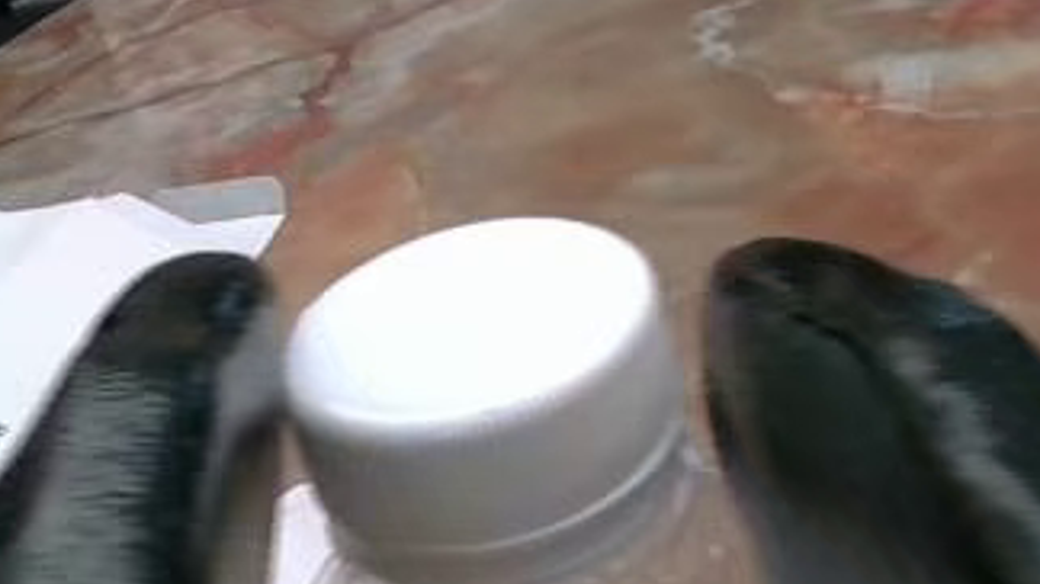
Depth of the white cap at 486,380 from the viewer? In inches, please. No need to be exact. 3
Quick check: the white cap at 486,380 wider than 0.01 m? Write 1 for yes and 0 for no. 1
